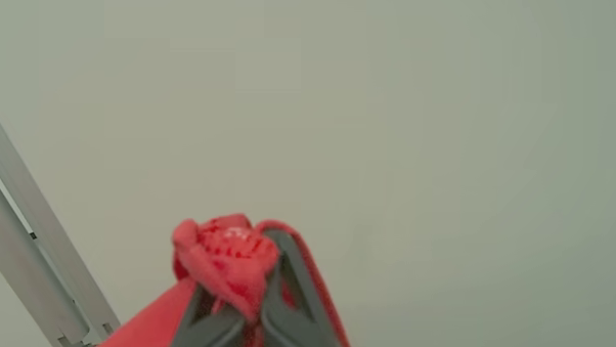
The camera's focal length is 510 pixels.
<question>What depth would a depth sensor at the camera report for pixel [443, 161]?
1. 85.3 centimeters
2. 11.9 centimeters
3. 44.2 centimeters
4. 22.9 centimeters</question>
<answer>3</answer>
<question>Distance between pixel [500, 198] and pixel [189, 6] please
1. 30.3 centimeters
2. 50.1 centimeters
3. 18.3 centimeters
4. 11.1 centimeters</question>
<answer>1</answer>
<question>Where along the depth axis is pixel [115, 212], counting from the camera?
1. 64.0 centimeters
2. 43.0 centimeters
3. 19.5 centimeters
4. 29.0 centimeters</question>
<answer>2</answer>
<question>Next, the distance between pixel [115, 212] and pixel [443, 161].
1. 41.3 centimeters
2. 28.6 centimeters
3. 19.8 centimeters
4. 13.7 centimeters</question>
<answer>2</answer>
<question>Checking: how far is pixel [500, 198] from my camera right now?
1. 45.8 centimeters
2. 72.1 centimeters</question>
<answer>1</answer>
